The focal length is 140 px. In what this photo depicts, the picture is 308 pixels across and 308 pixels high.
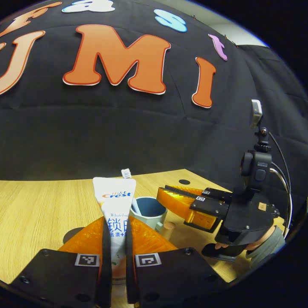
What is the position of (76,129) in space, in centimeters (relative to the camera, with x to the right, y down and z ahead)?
(-24.8, -9.5, 38.7)

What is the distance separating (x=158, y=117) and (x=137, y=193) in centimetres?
34.7

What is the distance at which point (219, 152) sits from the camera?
845 millimetres

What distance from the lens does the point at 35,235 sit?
6.99 inches

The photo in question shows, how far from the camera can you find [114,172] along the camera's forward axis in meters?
0.552

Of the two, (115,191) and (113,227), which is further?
(115,191)

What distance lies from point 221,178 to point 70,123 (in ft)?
3.229

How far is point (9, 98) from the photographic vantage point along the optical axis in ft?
0.669

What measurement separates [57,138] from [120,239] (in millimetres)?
417

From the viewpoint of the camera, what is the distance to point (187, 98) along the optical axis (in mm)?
558

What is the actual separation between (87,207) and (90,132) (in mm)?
287

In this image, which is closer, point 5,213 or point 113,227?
point 113,227

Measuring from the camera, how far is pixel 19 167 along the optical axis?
12.33 inches

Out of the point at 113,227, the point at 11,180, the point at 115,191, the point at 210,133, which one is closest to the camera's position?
the point at 113,227

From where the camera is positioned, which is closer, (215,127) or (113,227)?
(113,227)

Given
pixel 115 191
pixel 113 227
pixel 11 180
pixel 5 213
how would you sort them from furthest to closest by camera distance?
pixel 11 180
pixel 5 213
pixel 115 191
pixel 113 227

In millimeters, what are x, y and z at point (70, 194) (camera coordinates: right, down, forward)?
(-293, 170, 406)

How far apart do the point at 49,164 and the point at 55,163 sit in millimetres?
27

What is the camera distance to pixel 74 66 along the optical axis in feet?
0.932

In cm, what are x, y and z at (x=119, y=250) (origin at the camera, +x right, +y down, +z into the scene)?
(-2.2, 9.2, 8.5)

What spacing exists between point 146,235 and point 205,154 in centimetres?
75.7

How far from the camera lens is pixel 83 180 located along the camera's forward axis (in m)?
0.524

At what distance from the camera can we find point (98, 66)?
1.078 ft
